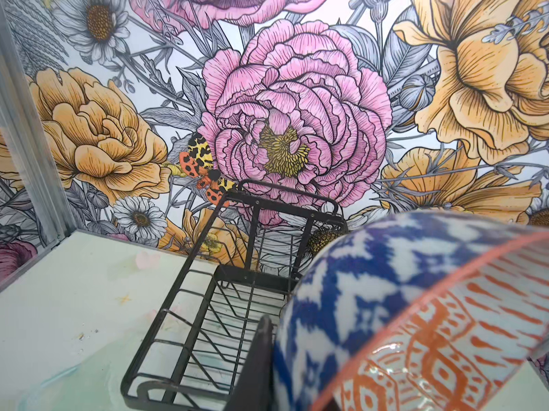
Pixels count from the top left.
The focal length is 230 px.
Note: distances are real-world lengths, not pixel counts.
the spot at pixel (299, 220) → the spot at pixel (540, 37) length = 441 millimeters.
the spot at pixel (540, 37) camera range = 293 millimeters.
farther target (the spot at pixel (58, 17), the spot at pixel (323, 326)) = The spot at pixel (58, 17).
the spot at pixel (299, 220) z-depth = 499 millimeters.
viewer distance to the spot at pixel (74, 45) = 379 millimeters.
